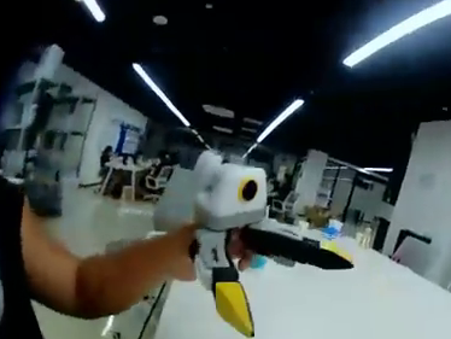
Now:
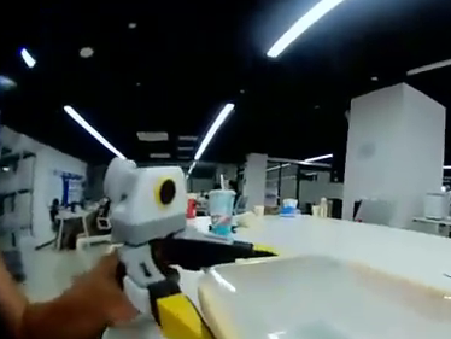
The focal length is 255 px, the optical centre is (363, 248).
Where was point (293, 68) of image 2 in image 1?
[367, 80]
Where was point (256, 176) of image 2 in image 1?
[313, 172]
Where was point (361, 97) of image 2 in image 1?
[430, 123]
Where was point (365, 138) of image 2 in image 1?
[427, 166]
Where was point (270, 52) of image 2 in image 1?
[346, 61]
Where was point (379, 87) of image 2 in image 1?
[449, 118]
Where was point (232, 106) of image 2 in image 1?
[301, 102]
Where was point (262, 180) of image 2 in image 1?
[318, 177]
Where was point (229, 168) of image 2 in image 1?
[289, 157]
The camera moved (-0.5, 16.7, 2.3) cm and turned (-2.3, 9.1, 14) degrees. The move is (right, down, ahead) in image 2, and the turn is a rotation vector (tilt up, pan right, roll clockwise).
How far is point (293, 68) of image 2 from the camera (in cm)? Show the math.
Match in image 1: (367, 80)
Lens distortion: too large to triangulate
Estimated depth ≈ 280.4 cm
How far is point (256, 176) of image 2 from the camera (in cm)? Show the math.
Match in image 1: (313, 172)
Lens distortion: too large to triangulate
Estimated depth ≈ 554.0 cm
